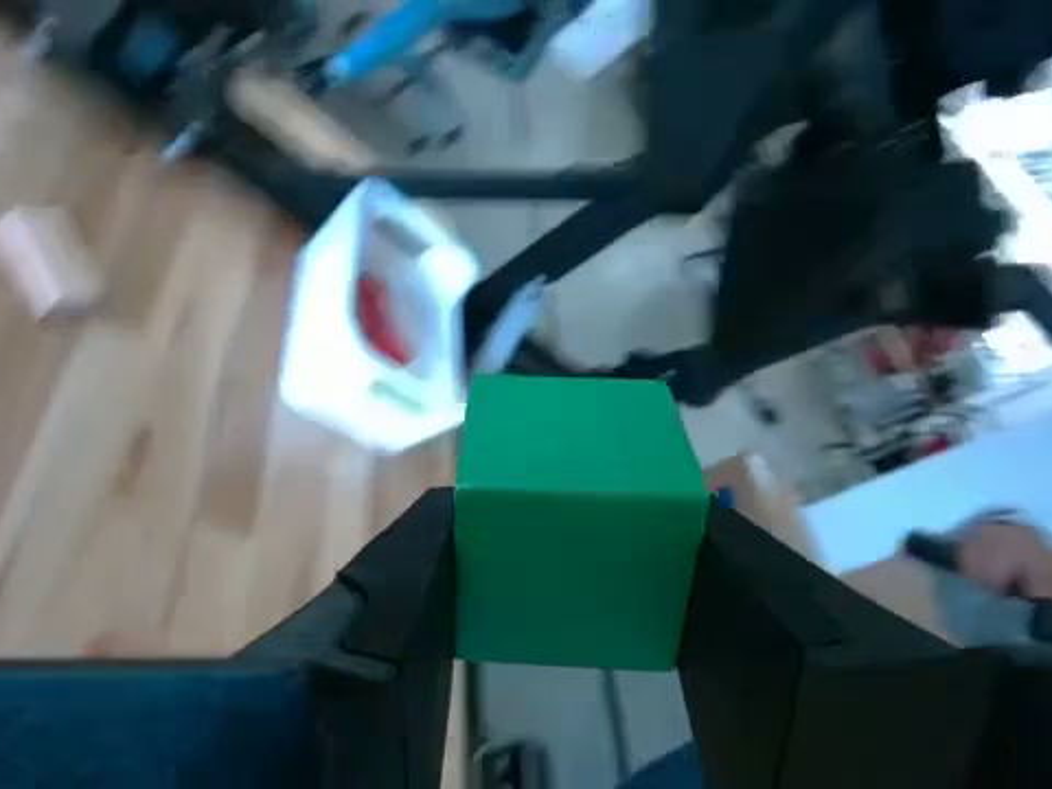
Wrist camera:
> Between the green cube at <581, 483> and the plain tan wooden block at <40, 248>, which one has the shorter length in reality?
the green cube
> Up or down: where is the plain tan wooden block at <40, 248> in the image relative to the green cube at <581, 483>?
up
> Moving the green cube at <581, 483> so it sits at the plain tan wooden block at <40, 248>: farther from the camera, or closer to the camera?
farther
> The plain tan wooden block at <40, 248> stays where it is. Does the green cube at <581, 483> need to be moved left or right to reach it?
left
